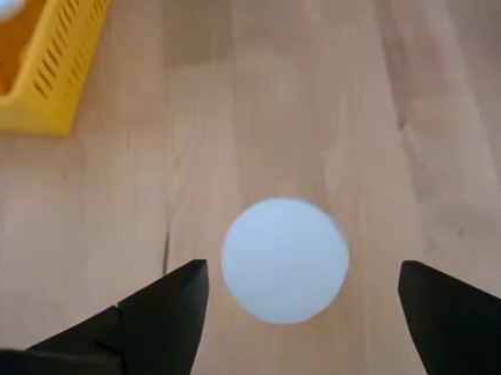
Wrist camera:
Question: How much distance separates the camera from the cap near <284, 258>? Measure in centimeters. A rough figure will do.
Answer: 13

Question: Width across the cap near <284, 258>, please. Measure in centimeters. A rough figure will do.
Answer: 4

